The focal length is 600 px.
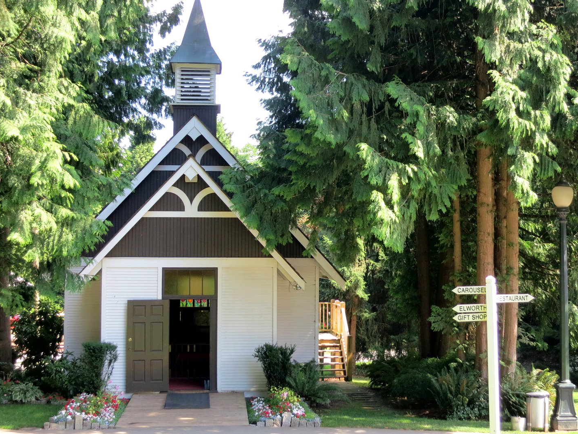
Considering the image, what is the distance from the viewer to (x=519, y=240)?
1481 cm

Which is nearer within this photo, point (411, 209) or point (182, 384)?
point (411, 209)

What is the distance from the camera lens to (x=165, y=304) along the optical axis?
1358 cm

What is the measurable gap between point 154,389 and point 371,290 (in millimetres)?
13779

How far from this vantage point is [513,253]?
40.4ft

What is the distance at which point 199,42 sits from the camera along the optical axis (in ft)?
56.1

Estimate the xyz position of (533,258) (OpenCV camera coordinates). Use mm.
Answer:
(5973, 1018, 14586)

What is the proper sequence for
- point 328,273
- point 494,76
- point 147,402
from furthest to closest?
point 328,273 → point 147,402 → point 494,76

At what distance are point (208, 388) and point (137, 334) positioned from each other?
2.16 meters

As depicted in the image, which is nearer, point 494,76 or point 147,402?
point 494,76

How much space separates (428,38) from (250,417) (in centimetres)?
820

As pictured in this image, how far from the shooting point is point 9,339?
47.7 ft

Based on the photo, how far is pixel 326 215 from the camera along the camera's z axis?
11851 mm

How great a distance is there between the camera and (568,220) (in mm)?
13775

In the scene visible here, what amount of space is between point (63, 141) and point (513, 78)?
8400mm

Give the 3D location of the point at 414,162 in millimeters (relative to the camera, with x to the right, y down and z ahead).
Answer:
(2189, -955, 10472)

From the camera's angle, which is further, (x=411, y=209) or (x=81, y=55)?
(x=81, y=55)

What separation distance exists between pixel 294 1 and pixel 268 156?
12.3 feet

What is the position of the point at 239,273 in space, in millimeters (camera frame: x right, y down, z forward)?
(-1152, 1318, 13977)

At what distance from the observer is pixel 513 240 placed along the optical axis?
12369 mm

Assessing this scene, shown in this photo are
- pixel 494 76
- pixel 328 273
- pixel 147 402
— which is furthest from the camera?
pixel 328 273

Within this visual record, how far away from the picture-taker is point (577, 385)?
20.1 metres

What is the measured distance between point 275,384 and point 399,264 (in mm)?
5892
